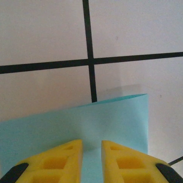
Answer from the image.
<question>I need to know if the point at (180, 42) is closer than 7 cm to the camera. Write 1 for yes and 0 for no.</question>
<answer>0</answer>
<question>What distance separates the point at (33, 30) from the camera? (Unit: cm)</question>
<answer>It's 7.9 cm away.</answer>
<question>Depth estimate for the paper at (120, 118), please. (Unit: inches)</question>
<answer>I'd estimate 4.3 in.</answer>
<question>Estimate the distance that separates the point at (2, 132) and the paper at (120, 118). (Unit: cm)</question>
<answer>That's roughly 7.5 cm.</answer>
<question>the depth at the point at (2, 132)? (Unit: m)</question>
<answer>0.078 m or so.</answer>
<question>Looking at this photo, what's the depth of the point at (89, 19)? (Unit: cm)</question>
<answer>Roughly 9.1 cm.</answer>
